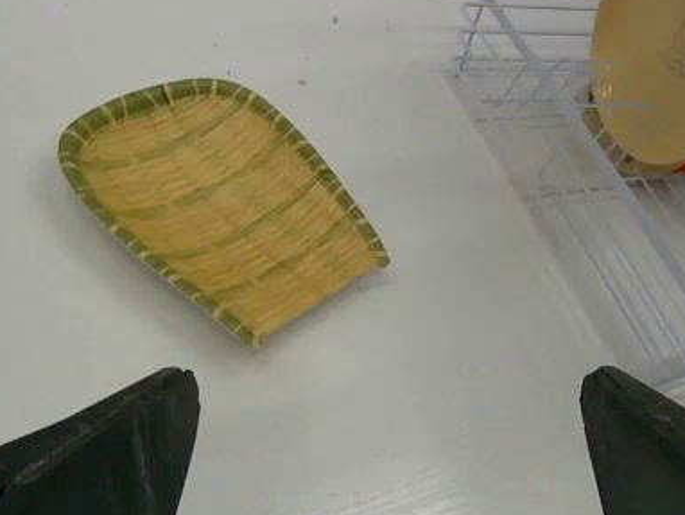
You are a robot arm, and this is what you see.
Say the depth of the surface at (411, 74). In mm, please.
684 millimeters

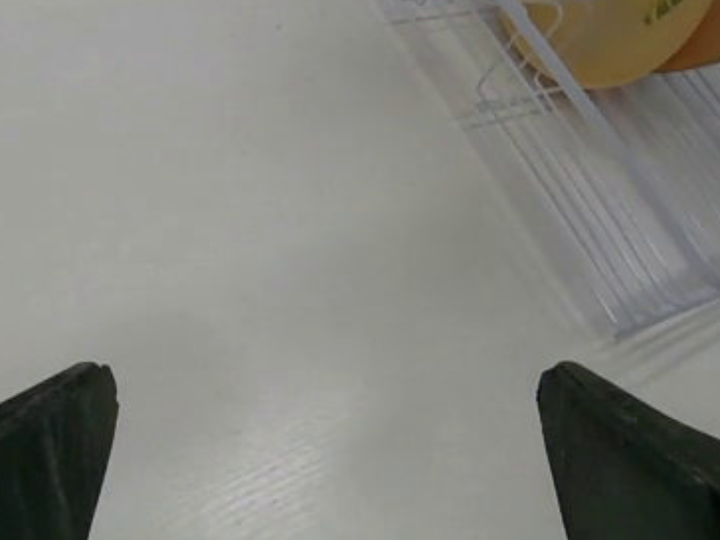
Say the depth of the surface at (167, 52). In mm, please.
515 millimeters

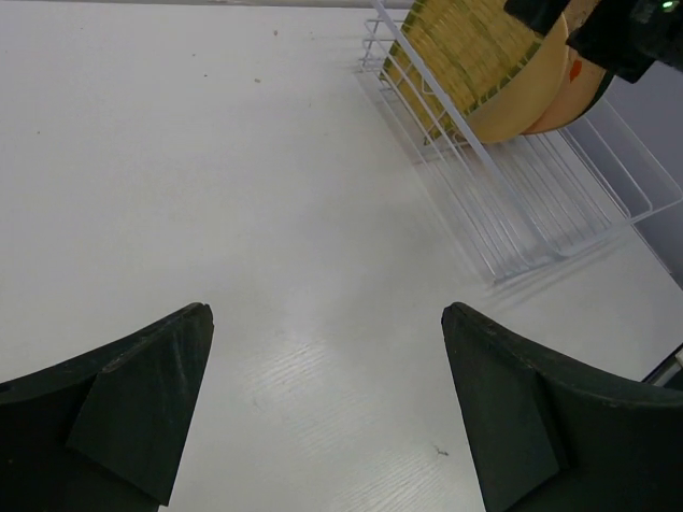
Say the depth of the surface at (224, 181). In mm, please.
446 millimeters

